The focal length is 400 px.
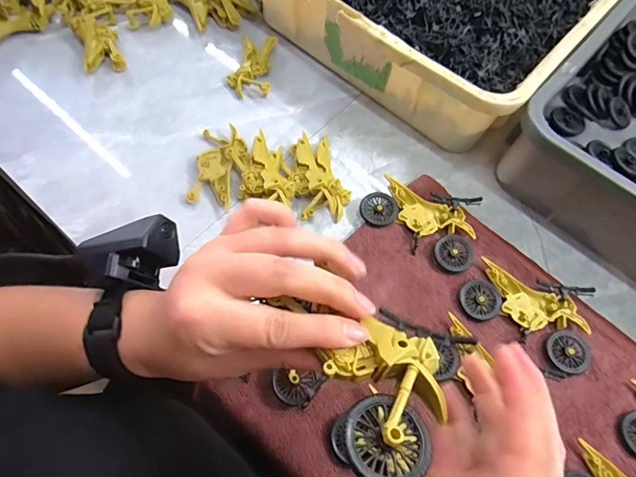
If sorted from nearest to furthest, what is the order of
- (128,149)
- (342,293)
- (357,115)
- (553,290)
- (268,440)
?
(342,293)
(268,440)
(553,290)
(128,149)
(357,115)

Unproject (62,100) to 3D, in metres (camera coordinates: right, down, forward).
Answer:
(-0.295, -0.159, 0.446)

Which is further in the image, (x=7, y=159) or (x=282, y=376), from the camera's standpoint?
(x=7, y=159)

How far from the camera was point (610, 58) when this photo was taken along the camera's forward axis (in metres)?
0.525

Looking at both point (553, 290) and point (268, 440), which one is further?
point (553, 290)

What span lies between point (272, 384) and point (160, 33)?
18.23 inches

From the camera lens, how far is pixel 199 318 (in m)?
0.178

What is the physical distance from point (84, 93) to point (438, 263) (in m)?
0.442

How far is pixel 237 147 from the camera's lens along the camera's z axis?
0.430 meters

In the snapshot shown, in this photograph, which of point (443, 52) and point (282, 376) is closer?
point (282, 376)

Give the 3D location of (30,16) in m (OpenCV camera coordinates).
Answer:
(-0.351, -0.271, 0.469)

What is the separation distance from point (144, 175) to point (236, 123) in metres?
0.119

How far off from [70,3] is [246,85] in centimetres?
25.4

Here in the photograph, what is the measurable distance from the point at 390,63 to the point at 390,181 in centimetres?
13.1

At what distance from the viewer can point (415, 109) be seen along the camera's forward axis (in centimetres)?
46.0

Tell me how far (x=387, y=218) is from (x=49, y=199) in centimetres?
34.7

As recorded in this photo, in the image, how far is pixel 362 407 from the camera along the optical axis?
18.4 centimetres

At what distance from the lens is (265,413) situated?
12.90 inches

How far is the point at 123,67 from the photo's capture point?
479 millimetres

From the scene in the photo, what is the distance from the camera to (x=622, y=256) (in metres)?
0.419

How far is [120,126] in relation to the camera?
0.443 meters

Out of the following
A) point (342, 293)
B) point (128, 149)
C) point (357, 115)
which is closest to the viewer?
point (342, 293)

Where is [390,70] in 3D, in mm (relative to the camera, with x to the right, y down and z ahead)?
(79, -185, 449)
